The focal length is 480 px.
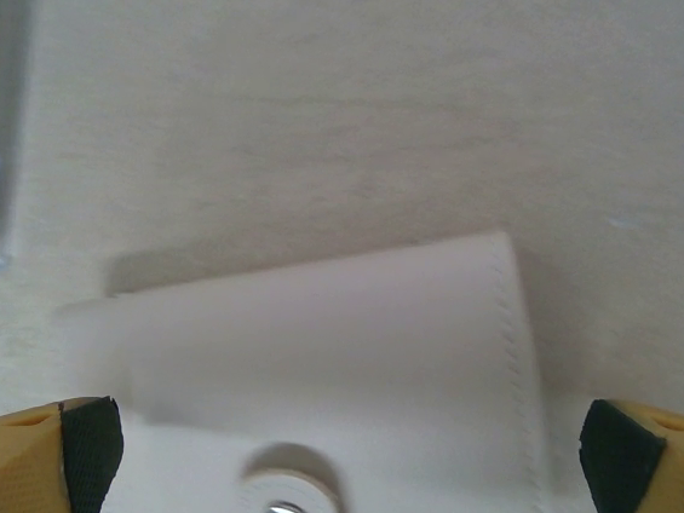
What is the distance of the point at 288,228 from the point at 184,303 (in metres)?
0.032

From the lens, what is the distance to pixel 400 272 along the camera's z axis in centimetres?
10.5

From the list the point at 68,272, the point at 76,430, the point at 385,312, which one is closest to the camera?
the point at 76,430

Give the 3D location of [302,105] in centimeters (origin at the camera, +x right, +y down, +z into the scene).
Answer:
(-0.9, -3.3, 10.5)

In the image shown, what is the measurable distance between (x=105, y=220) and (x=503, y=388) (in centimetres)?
10.4

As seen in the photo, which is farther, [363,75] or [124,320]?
[124,320]

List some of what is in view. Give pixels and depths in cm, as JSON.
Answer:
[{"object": "card holder", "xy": [360, 336], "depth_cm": 10.6}]

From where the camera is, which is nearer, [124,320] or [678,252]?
[678,252]

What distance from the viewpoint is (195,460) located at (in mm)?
121

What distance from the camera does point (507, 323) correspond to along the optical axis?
0.102 meters

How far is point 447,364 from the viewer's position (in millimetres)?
103

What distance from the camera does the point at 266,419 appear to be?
0.374 feet

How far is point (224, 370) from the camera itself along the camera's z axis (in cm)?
11.6

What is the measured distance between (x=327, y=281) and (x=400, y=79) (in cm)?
4.6

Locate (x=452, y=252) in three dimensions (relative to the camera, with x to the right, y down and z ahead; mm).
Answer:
(24, -1, 103)

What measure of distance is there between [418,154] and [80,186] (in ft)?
0.283

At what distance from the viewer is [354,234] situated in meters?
0.108

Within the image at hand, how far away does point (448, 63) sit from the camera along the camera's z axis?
0.314ft
